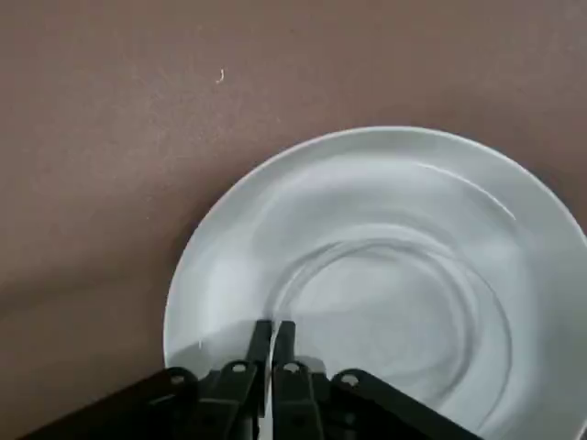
Quick one: depth of the spot at <182, 332>?
1: 391 mm 2: 154 mm 3: 624 mm 4: 245 mm
2: 154 mm
Quick one: depth of the spot at <335, 163>?
1: 146 mm 2: 271 mm 3: 503 mm
1: 146 mm
Quick one: depth of the spot at <168, 250>?
1: 167 mm 2: 37 mm 3: 79 mm 4: 18 mm
1: 167 mm
Quick one: depth of the spot at <228, 402>?
1: 282 mm 2: 156 mm 3: 511 mm 4: 86 mm
4: 86 mm
